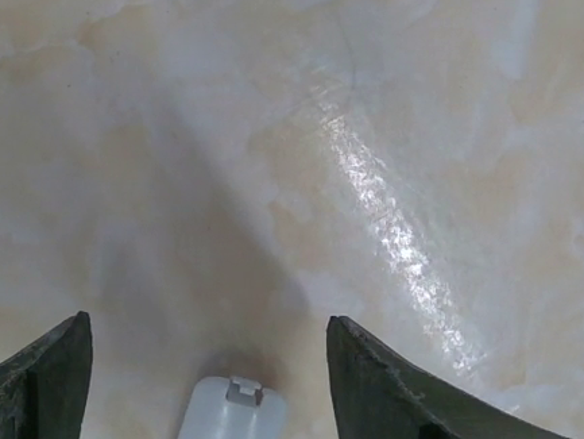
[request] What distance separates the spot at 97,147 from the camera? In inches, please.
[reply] Roughly 5.9 inches.
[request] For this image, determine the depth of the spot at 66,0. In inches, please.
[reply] Roughly 5.7 inches.
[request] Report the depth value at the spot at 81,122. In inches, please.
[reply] Roughly 5.9 inches.
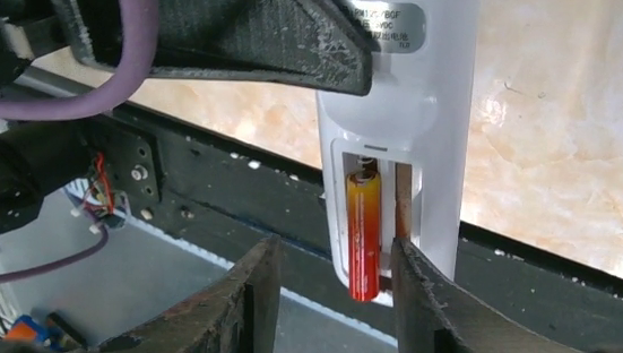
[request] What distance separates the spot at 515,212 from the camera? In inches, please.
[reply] Roughly 11.0 inches.
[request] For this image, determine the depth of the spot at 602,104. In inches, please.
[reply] Roughly 8.9 inches.
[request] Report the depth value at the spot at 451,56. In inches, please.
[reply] Roughly 4.5 inches.
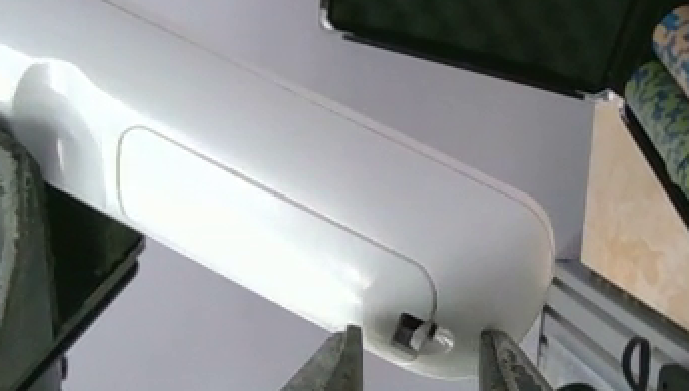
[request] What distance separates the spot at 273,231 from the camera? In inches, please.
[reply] Roughly 6.0 inches.
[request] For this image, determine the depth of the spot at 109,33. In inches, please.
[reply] Roughly 6.1 inches.
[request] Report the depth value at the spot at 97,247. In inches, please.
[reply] Roughly 9.0 inches.
